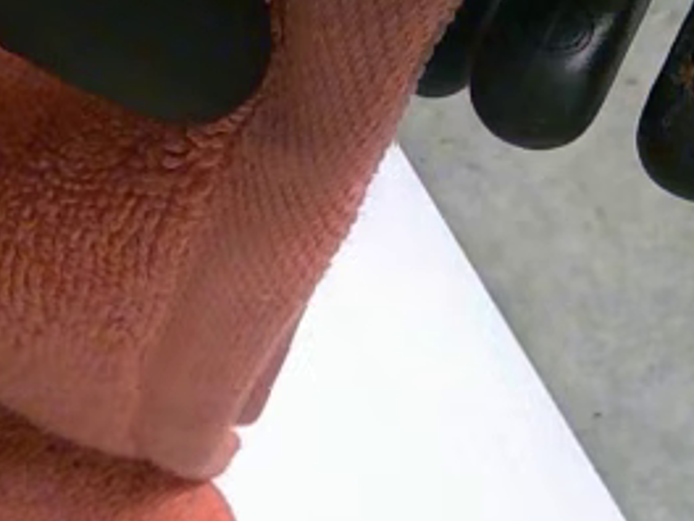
the surface at (390, 359) camera range = 489 millimetres
the surface at (424, 506) distance from the surface at (679, 501) = 241 millimetres
distance between the surface at (390, 359) and the surface at (592, 201) = 184 millimetres
the surface at (679, 501) distance from lens = 623 millimetres
sensor-to-surface at (592, 201) distance = 600 millimetres
estimated 3D distance, the surface at (487, 388) to the surface at (435, 351) = 49 millimetres
the surface at (529, 359) range from camera = 636 millimetres
